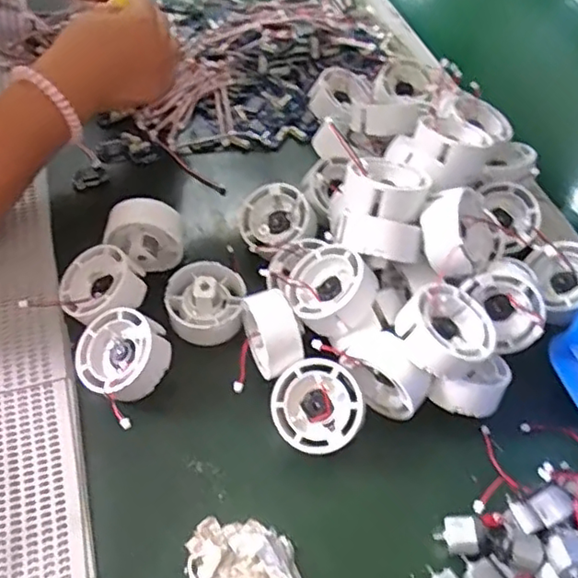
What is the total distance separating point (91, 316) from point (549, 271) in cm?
32.4

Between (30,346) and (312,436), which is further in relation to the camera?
(30,346)

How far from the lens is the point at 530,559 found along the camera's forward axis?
1.034 ft

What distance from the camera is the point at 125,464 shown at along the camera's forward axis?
36.6cm

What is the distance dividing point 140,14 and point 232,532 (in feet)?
1.225

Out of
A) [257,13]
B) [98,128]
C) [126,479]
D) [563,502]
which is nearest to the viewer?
[563,502]

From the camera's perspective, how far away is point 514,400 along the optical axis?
1.317 feet

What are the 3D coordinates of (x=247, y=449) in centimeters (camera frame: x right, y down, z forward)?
(-2.7, 10.3, 38.3)

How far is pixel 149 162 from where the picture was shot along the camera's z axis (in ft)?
1.709

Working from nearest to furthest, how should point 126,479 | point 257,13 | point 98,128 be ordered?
point 126,479
point 98,128
point 257,13

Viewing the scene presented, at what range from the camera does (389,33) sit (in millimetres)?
637

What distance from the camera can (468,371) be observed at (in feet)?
1.203

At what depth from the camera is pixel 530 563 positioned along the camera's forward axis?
12.39 inches

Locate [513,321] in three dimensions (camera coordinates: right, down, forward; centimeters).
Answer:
(14.5, 2.1, 38.7)

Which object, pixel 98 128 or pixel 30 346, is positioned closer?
pixel 30 346

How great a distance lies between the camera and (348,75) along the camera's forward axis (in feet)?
1.786

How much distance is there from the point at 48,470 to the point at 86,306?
0.344 feet

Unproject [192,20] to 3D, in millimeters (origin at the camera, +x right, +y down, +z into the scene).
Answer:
(-105, -292, 649)

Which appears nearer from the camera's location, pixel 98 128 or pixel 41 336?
pixel 41 336

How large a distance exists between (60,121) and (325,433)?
28.7cm

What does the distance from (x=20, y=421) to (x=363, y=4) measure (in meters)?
0.552

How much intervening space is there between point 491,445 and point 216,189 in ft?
0.959

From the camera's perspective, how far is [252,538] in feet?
1.120
